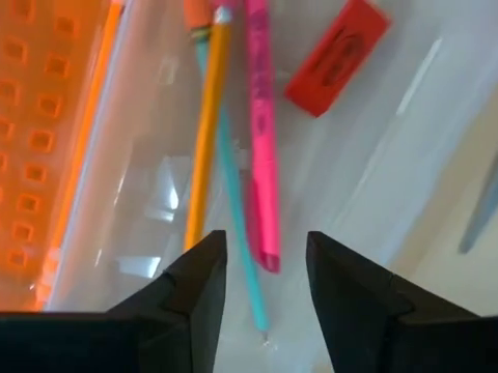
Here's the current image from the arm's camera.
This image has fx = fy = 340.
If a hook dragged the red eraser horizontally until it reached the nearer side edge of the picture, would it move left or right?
Right.
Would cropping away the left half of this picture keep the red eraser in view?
Yes.
